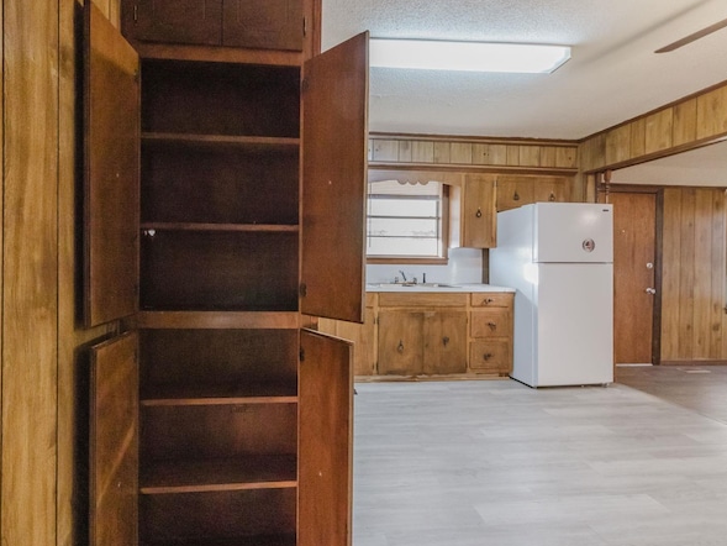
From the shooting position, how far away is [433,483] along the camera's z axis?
265 centimetres

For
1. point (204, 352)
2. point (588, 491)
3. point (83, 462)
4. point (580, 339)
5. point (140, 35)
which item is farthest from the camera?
point (580, 339)

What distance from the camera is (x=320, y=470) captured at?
1593 millimetres

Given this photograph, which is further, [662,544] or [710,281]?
[710,281]

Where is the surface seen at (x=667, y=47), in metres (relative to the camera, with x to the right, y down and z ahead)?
(1.45, -1.08, 2.37)

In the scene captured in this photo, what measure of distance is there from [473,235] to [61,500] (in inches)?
182

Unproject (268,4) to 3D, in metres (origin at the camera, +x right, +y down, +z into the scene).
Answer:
(-0.33, -0.93, 1.74)

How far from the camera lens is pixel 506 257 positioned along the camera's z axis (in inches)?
207

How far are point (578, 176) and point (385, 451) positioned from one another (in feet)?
12.7

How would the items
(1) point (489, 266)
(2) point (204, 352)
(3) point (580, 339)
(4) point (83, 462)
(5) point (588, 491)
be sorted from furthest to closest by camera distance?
(1) point (489, 266) > (3) point (580, 339) > (5) point (588, 491) > (2) point (204, 352) > (4) point (83, 462)

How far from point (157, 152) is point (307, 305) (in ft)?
2.91

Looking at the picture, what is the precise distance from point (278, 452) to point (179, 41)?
1.55 metres

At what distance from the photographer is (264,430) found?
201 centimetres

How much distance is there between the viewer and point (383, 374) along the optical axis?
492cm

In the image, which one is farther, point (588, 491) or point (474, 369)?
point (474, 369)

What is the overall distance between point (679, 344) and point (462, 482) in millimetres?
4904

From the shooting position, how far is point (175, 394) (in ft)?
5.82

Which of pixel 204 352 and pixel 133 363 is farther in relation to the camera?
pixel 204 352

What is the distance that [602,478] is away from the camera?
9.01 ft

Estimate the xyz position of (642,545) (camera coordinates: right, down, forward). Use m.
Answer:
(1.18, 1.15, 2.09)

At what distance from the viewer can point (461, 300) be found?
16.4 feet

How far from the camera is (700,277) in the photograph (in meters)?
6.24

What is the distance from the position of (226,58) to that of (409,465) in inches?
91.1
